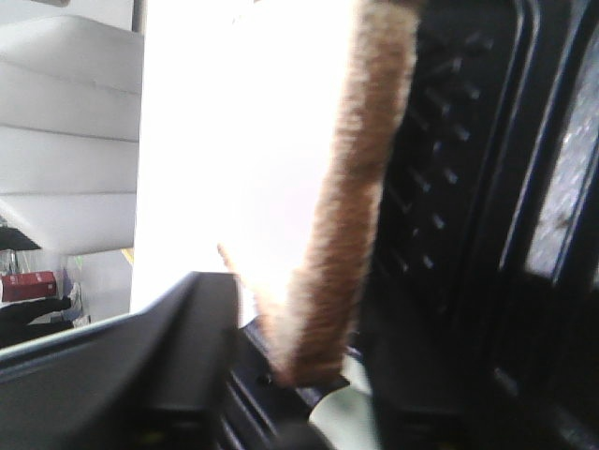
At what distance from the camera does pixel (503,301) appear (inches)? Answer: Around 4.6 inches.
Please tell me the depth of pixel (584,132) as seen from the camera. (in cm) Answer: Around 10.1 centimetres.
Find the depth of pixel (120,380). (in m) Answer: Around 0.071 metres.
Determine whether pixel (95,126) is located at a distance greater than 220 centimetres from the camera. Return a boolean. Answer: False
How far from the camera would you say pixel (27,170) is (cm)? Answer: Around 97.5 centimetres.
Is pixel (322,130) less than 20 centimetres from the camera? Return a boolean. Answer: True
